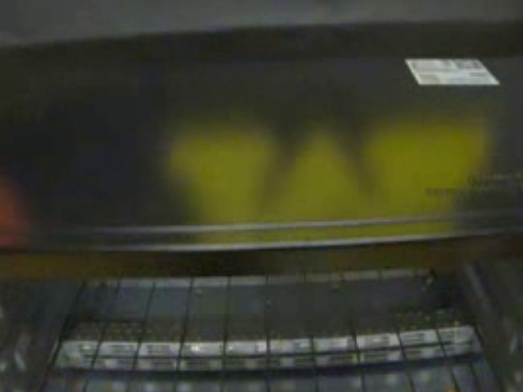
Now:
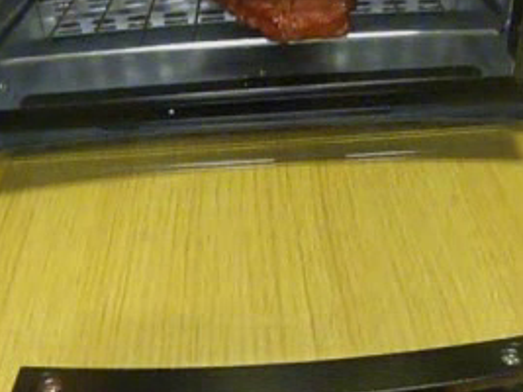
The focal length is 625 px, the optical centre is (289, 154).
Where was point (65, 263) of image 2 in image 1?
out of view
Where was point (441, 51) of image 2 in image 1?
out of view
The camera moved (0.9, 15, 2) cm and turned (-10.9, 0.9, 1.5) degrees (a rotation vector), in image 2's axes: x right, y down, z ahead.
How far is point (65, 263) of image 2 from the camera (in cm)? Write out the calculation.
Match in image 1: out of view, so can't triangulate
Estimated depth ≈ 23.0 cm
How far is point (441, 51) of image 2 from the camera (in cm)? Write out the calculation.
Match in image 1: out of view, so can't triangulate
Estimated depth ≈ 27.2 cm
